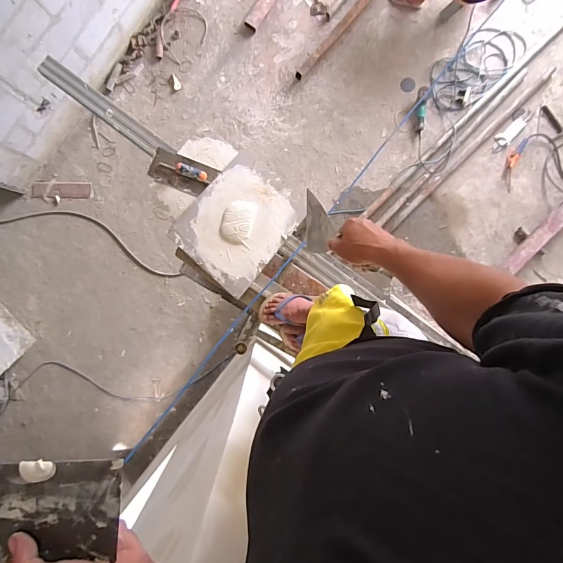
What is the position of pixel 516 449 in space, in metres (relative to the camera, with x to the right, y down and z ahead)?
(0.095, 0.068, 0.161)

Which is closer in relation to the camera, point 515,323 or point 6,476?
point 515,323

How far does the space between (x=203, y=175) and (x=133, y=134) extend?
37.2 centimetres

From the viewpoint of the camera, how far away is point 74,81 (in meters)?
1.395

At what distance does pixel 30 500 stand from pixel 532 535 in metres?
0.398

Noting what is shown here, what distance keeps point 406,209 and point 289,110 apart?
3.673 ft

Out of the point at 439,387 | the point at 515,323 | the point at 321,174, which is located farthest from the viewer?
the point at 321,174

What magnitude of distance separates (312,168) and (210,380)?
1719mm

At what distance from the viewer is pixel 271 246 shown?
1.399m

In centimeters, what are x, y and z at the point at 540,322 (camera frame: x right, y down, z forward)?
(16.0, 2.5, 24.3)

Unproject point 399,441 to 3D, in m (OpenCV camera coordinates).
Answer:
(0.061, 0.083, 0.201)

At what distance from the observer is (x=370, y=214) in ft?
8.690

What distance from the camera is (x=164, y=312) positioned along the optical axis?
2.699 m

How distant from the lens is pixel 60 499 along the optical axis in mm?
334

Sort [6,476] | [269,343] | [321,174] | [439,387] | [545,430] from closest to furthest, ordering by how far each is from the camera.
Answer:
[545,430] → [439,387] → [6,476] → [269,343] → [321,174]

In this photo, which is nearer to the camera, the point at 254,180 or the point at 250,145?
the point at 254,180

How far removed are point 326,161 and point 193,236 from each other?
1584 mm

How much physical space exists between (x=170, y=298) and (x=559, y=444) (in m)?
2.699

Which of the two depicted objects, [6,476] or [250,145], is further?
[250,145]

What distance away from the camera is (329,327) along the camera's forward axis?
69.1 centimetres

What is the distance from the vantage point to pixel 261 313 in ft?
4.584

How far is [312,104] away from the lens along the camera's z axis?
8.758 ft

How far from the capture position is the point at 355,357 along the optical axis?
41.4 centimetres
